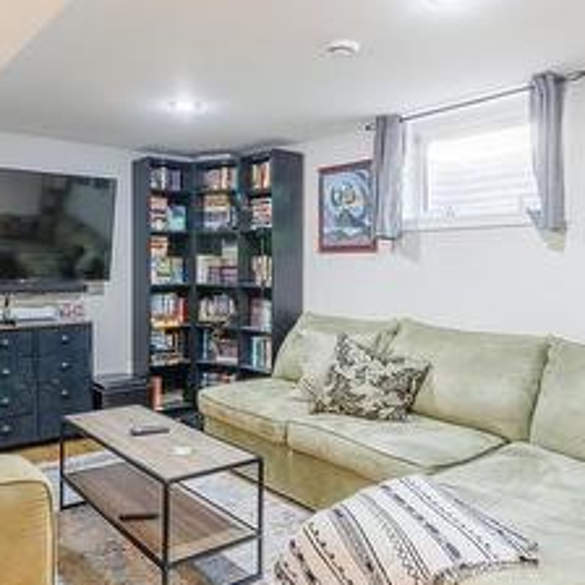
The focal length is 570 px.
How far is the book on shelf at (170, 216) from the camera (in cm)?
456.6
